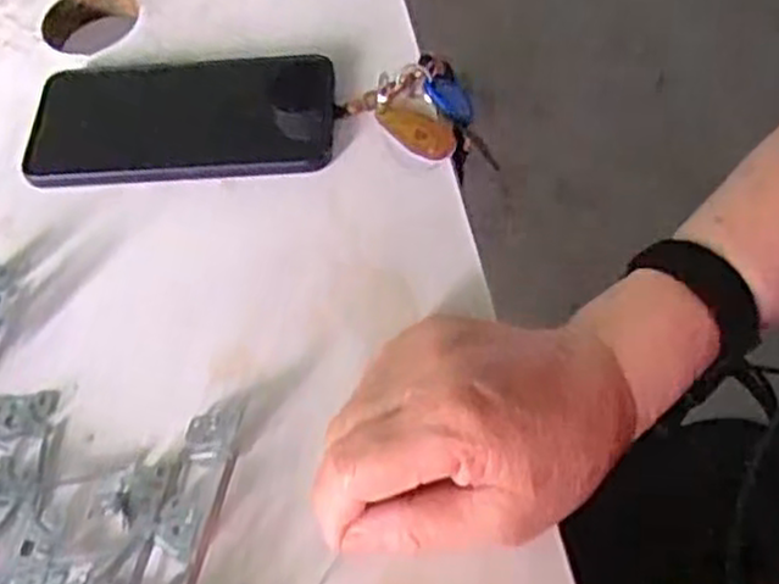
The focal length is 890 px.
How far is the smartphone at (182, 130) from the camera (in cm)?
49.0
